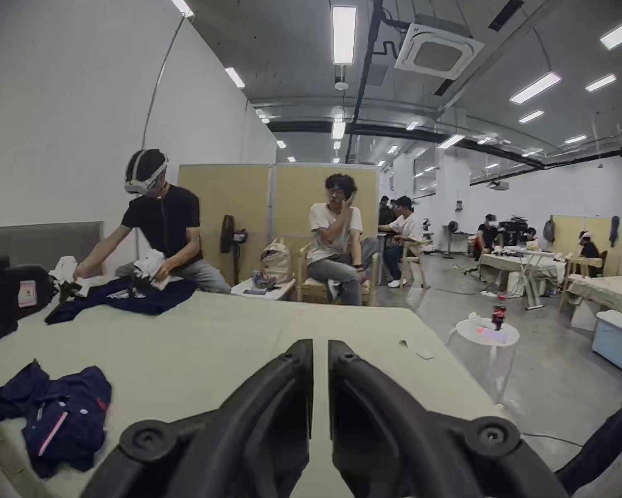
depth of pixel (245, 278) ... 2.16 m
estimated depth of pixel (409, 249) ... 3.21 m
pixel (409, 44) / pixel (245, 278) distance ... 3.51 m
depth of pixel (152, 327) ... 0.73 m
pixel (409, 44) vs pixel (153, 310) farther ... Pixel (409, 44)
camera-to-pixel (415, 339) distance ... 0.79 m
